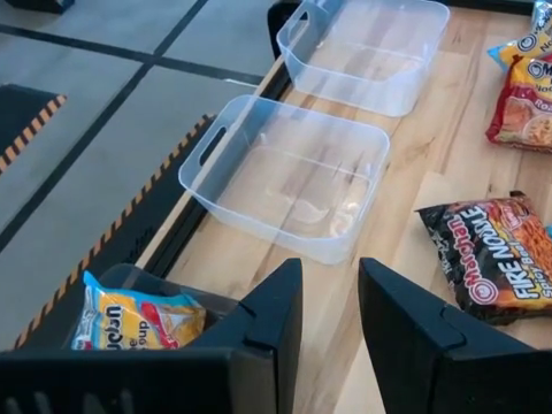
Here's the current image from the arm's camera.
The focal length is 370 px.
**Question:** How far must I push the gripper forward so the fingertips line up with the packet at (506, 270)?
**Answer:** Roughly 0.20 m.

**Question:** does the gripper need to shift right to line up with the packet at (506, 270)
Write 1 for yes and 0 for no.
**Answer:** 1

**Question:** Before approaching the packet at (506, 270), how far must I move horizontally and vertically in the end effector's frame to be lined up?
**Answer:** Right 0.18 m, then down 0.11 m.

